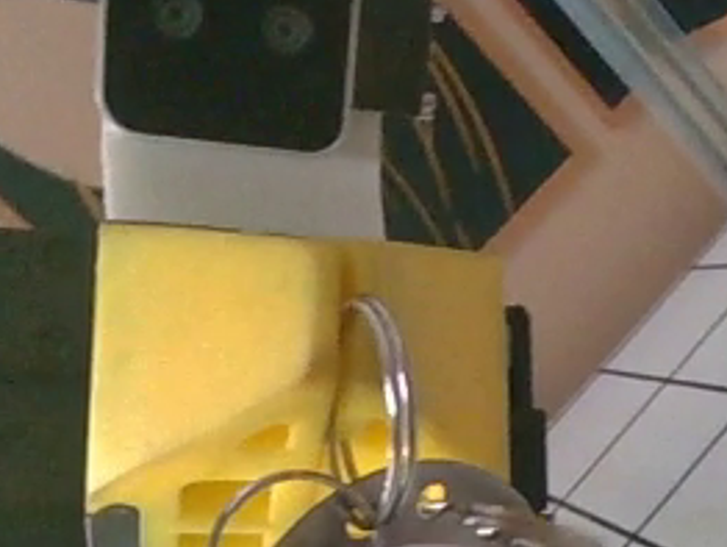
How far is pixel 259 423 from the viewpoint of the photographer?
0.114 meters

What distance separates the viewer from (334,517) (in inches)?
4.59

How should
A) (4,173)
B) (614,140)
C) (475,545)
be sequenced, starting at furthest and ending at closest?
1. (614,140)
2. (4,173)
3. (475,545)

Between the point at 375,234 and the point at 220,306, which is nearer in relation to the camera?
the point at 220,306

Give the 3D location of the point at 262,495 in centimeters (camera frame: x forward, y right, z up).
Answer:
(12.3, -1.1, -2.5)

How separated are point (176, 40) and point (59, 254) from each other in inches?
1.61

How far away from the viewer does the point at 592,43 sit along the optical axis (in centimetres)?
82.3

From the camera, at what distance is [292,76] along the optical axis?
0.649 feet

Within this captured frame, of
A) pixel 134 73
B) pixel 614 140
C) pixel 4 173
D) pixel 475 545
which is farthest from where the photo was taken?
pixel 614 140

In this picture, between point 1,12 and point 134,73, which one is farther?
point 1,12

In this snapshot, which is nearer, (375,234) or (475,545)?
(475,545)

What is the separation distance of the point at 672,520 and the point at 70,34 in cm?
49.1

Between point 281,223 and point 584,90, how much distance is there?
65.5cm

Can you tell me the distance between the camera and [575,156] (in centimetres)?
81.8

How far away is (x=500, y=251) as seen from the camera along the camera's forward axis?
31.71 inches

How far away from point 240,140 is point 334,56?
0.022 metres

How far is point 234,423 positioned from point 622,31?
74.3 centimetres

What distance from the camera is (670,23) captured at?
0.801 meters

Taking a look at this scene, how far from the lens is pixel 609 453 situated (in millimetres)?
641

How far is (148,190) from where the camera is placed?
202 millimetres

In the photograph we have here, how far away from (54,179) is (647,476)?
1.395ft

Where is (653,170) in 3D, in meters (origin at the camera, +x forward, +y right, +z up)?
(0.828, 0.220, 0.078)

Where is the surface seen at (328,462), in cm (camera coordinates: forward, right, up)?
(11.8, -0.4, -2.0)
